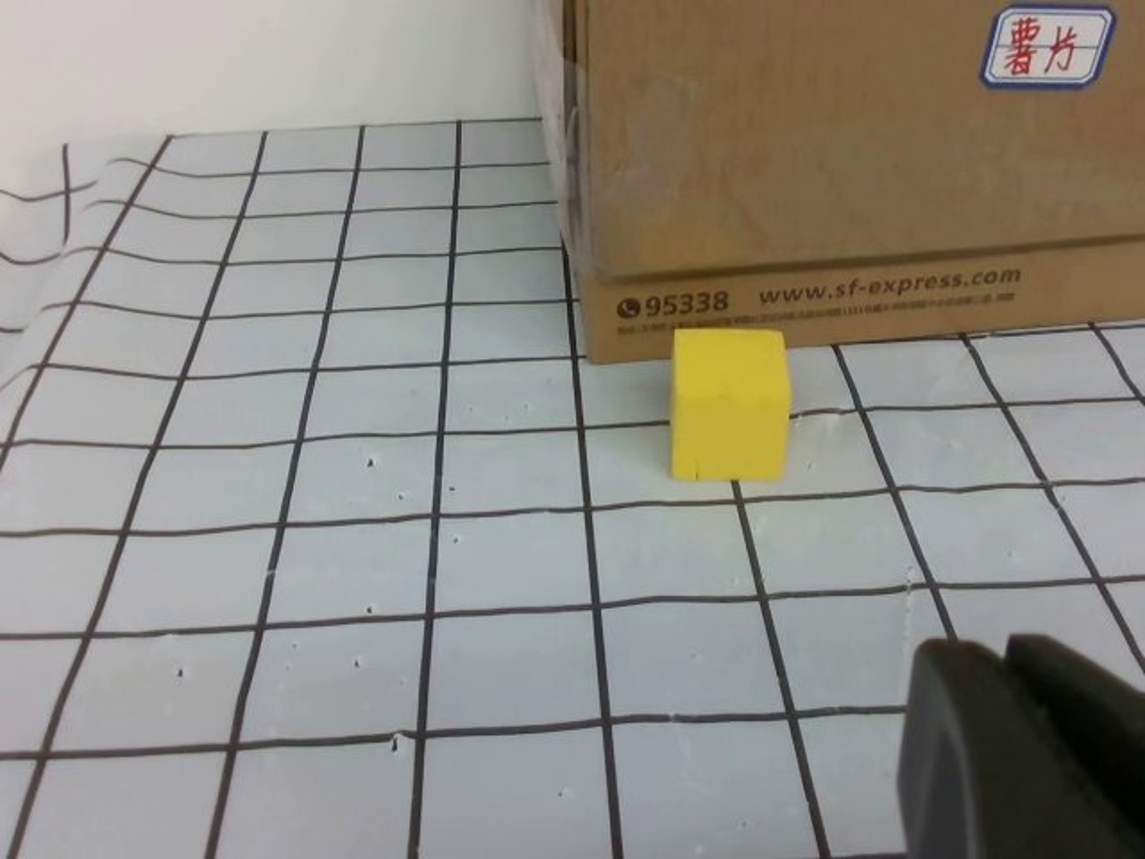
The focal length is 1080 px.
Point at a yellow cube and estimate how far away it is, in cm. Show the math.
Pixel: (729, 374)
Endpoints: (730, 330), (730, 478)
Apparent size = 478 − 330 = 148 px
Physical size ≈ 4.9 cm
Depth = focal length × physical size ÷ apparent size = 1080 × 4.9 ÷ 148 = 35.8 cm
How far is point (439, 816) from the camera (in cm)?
26.9
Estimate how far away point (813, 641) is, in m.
0.306
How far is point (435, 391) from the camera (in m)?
0.399
